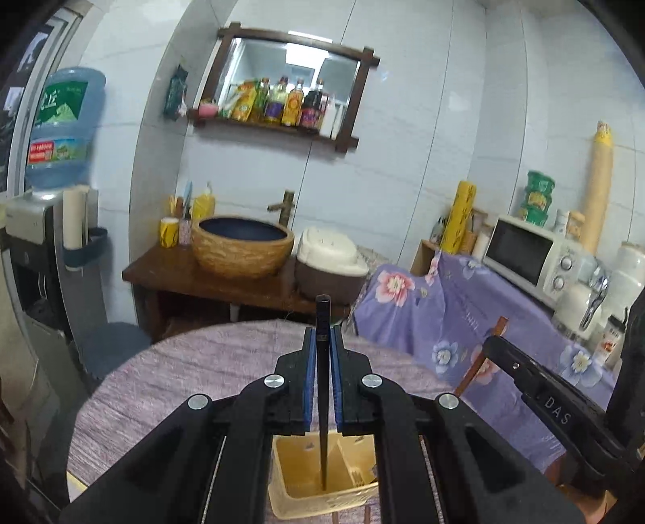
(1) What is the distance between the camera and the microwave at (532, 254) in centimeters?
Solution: 67.6 centimetres.
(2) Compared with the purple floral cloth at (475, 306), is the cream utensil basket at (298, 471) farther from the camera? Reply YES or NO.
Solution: NO.
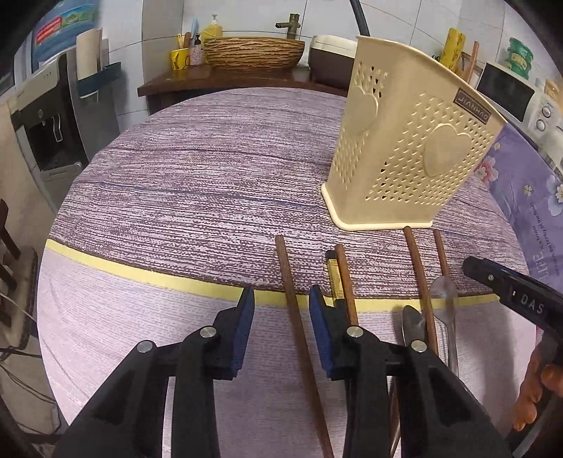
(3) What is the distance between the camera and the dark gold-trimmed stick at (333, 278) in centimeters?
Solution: 15.1 centimetres.
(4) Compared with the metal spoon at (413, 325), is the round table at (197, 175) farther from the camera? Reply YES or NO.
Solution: YES.
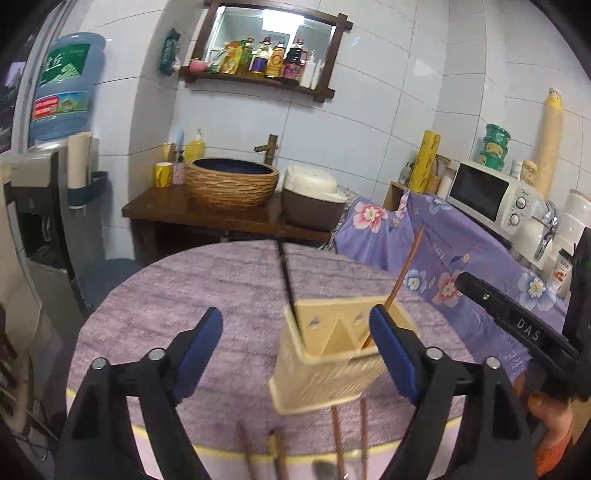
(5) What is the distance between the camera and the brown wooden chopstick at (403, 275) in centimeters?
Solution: 25.7 centimetres.
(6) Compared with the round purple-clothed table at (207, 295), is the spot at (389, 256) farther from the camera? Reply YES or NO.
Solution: YES.
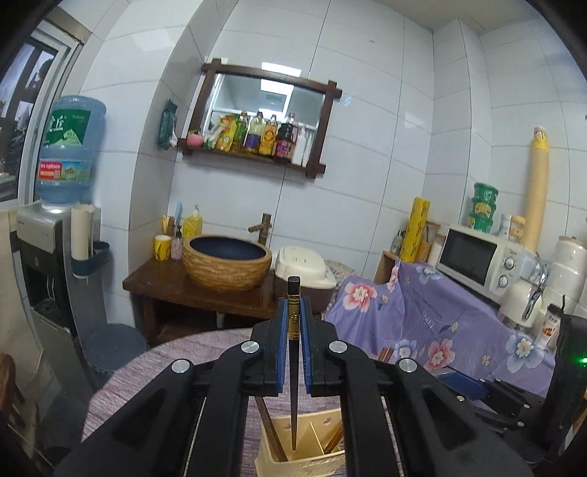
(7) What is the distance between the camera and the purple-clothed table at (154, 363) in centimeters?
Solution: 39.1 centimetres.
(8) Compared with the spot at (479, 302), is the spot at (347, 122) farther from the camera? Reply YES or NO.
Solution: YES.
